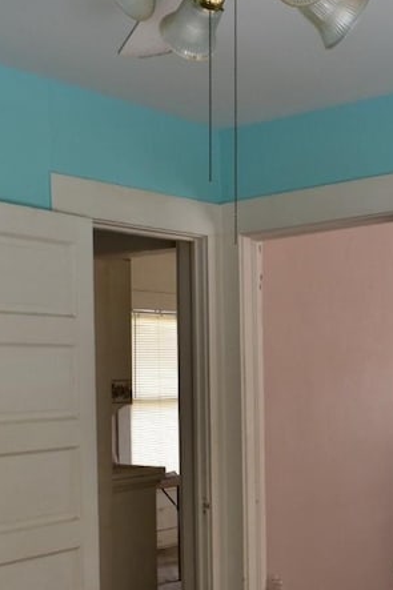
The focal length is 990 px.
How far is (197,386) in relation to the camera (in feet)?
14.8

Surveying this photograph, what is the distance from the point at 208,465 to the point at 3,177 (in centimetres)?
161

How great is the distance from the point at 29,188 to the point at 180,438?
143cm

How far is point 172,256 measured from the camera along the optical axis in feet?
28.7

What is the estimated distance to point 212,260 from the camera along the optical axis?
4.55 meters

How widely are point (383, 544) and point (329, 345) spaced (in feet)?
4.10

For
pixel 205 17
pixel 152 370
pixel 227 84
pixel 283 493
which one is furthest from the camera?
pixel 152 370

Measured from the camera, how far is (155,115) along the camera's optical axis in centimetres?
434

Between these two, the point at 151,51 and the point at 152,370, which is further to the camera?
the point at 152,370

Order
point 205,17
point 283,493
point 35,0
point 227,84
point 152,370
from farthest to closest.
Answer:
point 152,370
point 283,493
point 227,84
point 35,0
point 205,17

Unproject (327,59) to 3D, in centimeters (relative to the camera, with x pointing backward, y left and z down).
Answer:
(-367, -47, -84)

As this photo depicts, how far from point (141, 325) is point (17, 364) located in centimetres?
494

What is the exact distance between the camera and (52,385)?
3.63 metres

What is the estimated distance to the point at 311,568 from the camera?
16.6ft

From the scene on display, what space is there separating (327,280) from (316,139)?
3.97 ft

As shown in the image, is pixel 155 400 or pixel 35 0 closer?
pixel 35 0

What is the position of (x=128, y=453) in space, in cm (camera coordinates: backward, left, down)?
(-811, 56, 131)

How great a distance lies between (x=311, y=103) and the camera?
167 inches

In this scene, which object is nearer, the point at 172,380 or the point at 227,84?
the point at 227,84

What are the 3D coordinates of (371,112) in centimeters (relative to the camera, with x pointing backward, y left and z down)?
(-418, -72, -74)

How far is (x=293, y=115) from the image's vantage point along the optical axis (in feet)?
14.4

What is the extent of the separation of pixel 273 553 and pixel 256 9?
8.92 ft

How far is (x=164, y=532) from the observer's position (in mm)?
8423
